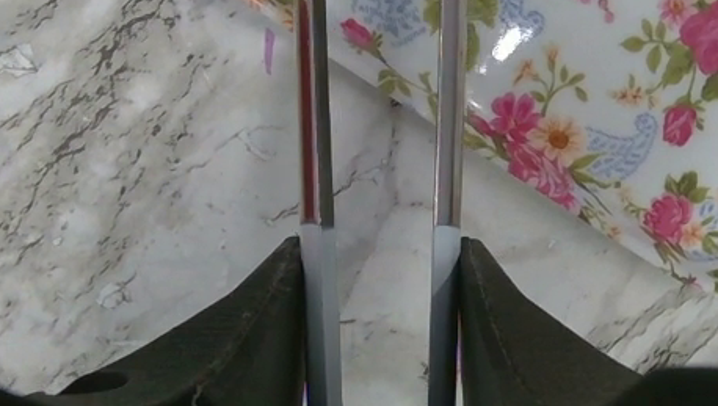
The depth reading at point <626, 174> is 8.3 in.
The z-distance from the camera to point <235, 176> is 7.8 in.
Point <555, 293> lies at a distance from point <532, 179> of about 1.9 in.
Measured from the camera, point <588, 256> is 8.6 in away.
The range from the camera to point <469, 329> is 4.4 in.
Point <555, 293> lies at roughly 8.6 in from the camera.
